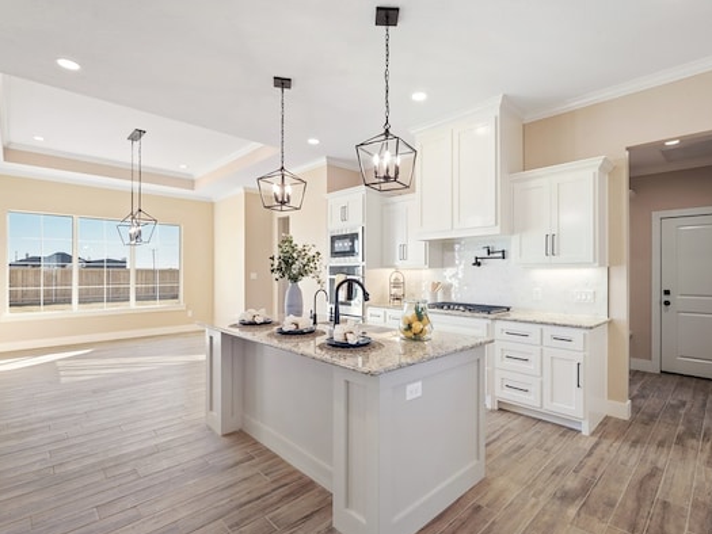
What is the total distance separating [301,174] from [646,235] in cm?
519

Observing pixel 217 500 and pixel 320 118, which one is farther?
pixel 320 118

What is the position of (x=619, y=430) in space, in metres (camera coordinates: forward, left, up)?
(3.10, -2.28, -1.41)

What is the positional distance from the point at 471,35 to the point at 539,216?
5.84ft

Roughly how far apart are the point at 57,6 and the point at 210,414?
10.3ft

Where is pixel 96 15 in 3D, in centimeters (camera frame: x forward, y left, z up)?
(254, 166, 163)

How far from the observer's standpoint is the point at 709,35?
2522 millimetres

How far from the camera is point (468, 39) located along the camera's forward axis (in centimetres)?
267

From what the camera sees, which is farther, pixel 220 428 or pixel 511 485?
pixel 220 428

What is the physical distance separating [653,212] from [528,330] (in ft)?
10.4

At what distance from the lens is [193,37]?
2.74 m

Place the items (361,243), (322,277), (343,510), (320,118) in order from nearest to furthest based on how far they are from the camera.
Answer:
1. (343,510)
2. (320,118)
3. (361,243)
4. (322,277)

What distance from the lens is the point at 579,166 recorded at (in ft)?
10.7

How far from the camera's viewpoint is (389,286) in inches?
211

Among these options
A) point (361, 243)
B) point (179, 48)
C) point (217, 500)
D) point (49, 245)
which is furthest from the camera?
point (49, 245)

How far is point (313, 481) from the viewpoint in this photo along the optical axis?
251 cm

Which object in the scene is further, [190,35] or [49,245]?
[49,245]

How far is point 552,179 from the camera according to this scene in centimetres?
346

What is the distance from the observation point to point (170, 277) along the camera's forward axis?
8327 mm

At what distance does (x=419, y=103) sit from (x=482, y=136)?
71cm

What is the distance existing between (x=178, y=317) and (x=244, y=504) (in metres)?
6.76

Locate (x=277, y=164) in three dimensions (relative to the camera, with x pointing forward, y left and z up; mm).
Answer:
(5949, 1209, 1601)

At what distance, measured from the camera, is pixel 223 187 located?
7.56m
